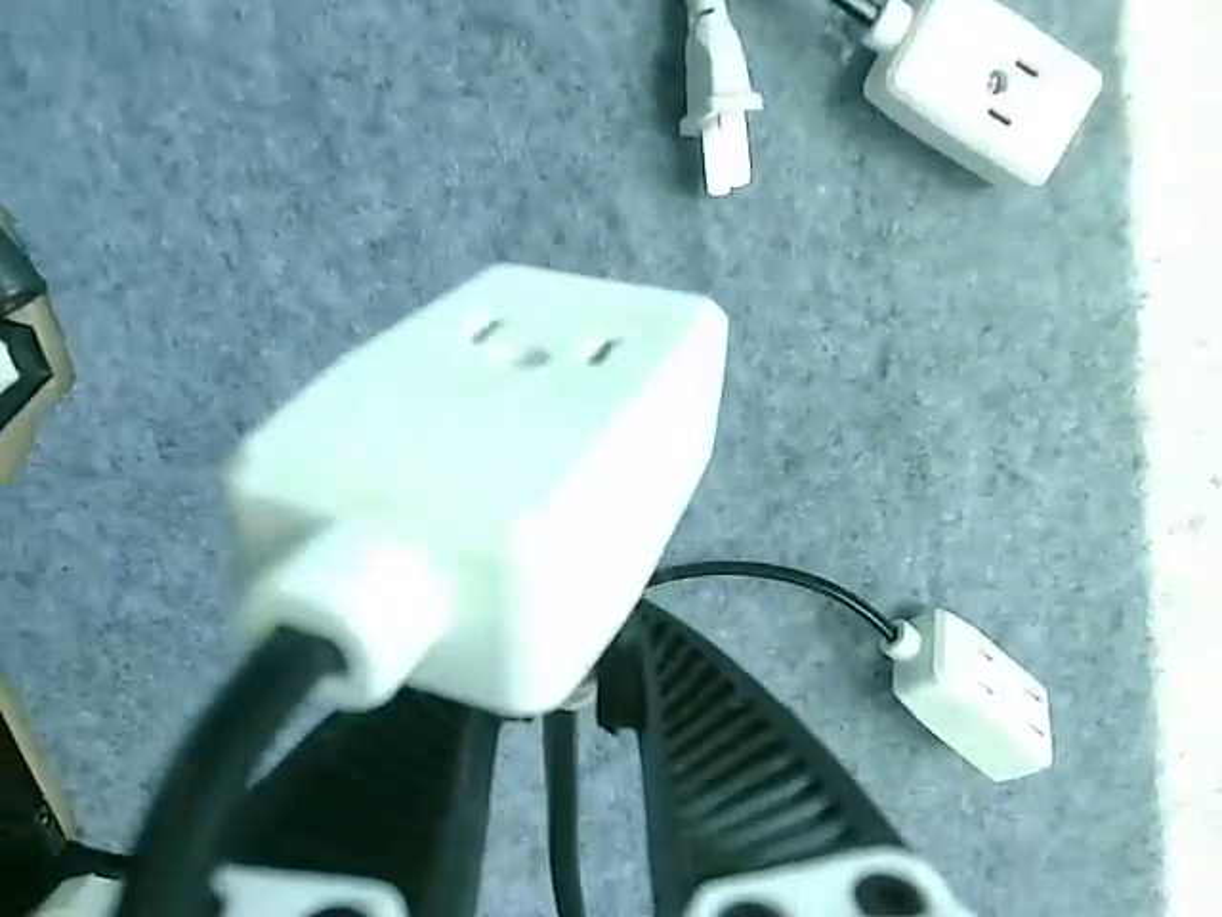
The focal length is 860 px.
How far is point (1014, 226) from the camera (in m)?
0.239
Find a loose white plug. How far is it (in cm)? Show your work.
Pixel: (716, 106)
Edges: (685, 96), (760, 100)
Span in pixels = sqrt((760 - 685)^2 + (100 - 96)^2) = 75 px
Actual span: about 1.9 cm
Depth = focal length * actual span / span in pixels = 860 * 1.9 / 75 = 21.8 cm
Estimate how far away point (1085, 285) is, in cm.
24.6
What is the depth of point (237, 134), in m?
0.208
